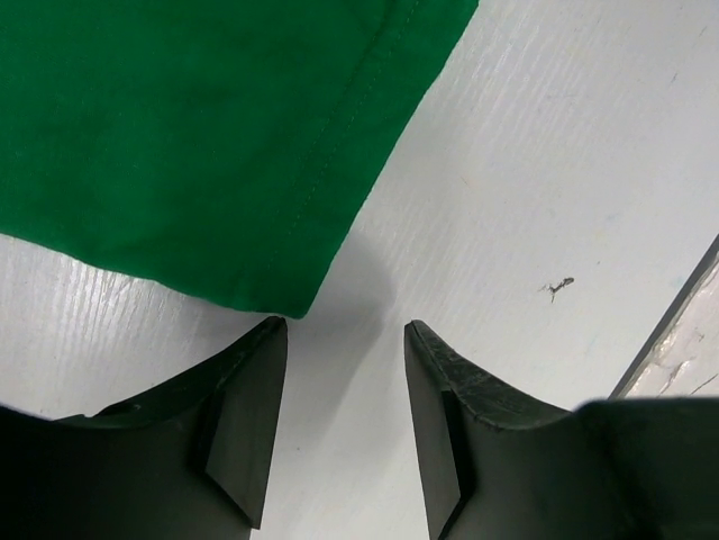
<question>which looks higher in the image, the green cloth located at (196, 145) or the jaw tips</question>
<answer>The green cloth located at (196, 145).</answer>
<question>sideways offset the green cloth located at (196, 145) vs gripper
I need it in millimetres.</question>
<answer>Left 39 mm.</answer>
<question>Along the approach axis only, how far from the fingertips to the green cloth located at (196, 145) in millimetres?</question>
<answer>Approx. 20 mm.</answer>
